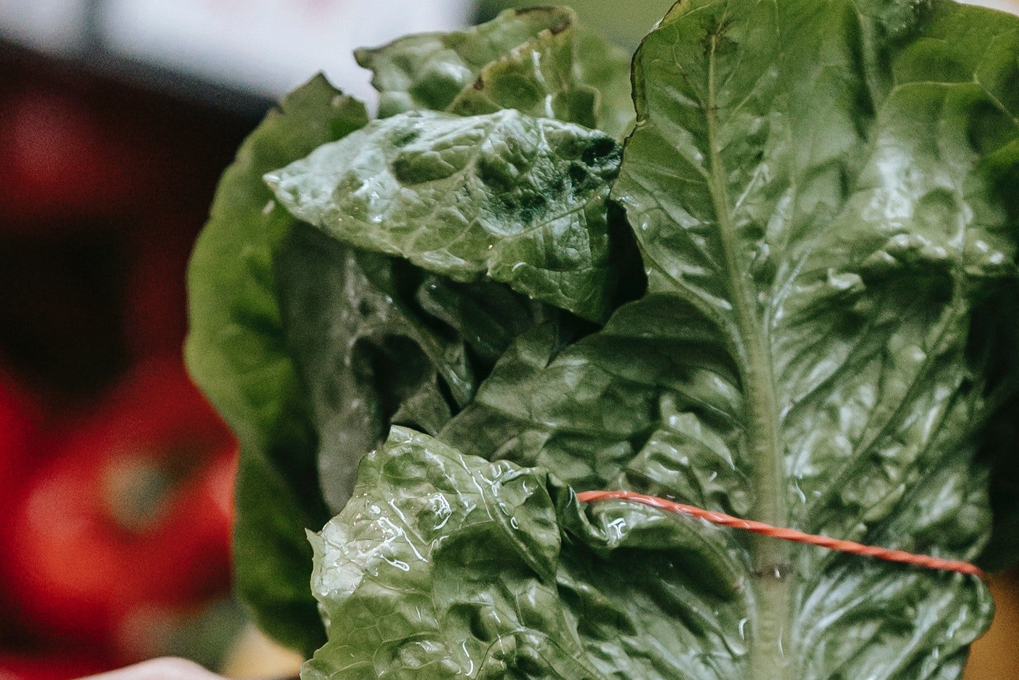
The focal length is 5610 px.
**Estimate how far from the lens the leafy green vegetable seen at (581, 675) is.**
961 millimetres.

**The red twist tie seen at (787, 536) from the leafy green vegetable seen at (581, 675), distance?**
42 millimetres.

